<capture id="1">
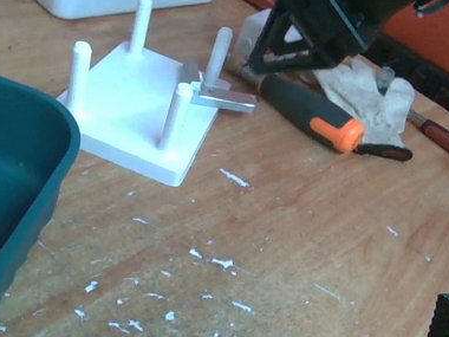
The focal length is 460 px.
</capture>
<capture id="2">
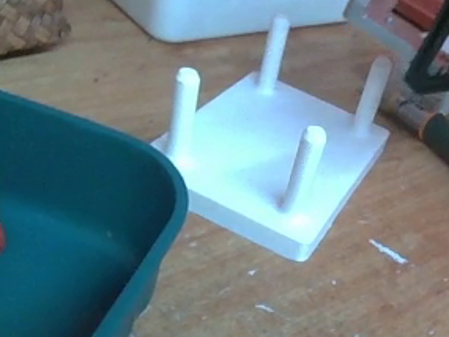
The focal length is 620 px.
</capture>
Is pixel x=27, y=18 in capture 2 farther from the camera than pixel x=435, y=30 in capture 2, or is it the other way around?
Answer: pixel x=27, y=18 in capture 2
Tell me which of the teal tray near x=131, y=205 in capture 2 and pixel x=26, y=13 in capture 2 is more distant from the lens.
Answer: pixel x=26, y=13 in capture 2
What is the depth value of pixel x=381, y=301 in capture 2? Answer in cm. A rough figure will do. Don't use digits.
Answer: thirty-four centimetres
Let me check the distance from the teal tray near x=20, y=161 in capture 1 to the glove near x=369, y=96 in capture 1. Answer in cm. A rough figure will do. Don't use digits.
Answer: thirty-nine centimetres
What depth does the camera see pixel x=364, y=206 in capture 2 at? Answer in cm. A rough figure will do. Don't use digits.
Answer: forty-one centimetres
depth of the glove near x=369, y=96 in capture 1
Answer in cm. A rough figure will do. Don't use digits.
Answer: fifty-four centimetres
